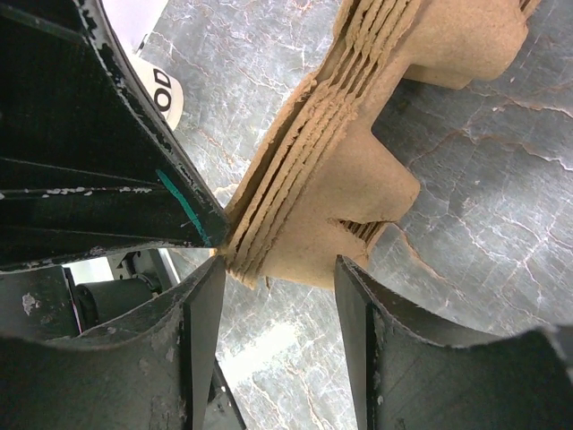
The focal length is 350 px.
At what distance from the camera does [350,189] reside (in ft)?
0.451

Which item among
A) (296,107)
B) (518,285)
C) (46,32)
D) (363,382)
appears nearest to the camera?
(46,32)

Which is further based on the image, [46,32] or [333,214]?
[333,214]

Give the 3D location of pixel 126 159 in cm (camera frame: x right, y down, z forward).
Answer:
(-4.5, -1.6, 9.9)

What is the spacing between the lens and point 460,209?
0.179 metres

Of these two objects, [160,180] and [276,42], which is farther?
[276,42]

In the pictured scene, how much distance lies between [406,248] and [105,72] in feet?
0.550

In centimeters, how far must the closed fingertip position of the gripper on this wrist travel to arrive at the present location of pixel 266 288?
11.1

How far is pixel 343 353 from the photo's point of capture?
0.707 feet

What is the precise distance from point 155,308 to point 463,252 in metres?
0.152

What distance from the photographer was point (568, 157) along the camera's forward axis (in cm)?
15.4

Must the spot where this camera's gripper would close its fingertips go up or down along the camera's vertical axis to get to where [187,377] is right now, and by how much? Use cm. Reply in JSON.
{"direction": "down", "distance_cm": 2.0}

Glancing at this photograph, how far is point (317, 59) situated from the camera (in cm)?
23.6

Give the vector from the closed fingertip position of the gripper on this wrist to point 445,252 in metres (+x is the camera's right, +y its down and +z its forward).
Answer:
(0.086, -0.002, 0.034)

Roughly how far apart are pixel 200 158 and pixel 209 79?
0.069 metres

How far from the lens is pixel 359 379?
0.103m

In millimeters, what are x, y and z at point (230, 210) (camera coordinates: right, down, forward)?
(-21, -2, 136)

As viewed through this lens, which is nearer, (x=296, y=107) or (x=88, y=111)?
(x=88, y=111)

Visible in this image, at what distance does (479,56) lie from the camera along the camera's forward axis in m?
0.135

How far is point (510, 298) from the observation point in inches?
6.48

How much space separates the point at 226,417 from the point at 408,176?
0.235 m

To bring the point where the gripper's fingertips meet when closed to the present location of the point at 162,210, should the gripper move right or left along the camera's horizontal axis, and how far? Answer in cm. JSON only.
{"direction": "left", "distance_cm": 3.8}

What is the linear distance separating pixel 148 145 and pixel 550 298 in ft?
0.581

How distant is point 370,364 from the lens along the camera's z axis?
90 mm

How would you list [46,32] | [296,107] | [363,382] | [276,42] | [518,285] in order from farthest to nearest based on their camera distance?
1. [276,42]
2. [518,285]
3. [296,107]
4. [363,382]
5. [46,32]

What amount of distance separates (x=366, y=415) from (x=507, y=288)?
112 mm

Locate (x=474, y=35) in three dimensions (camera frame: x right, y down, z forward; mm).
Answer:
(71, -68, 130)
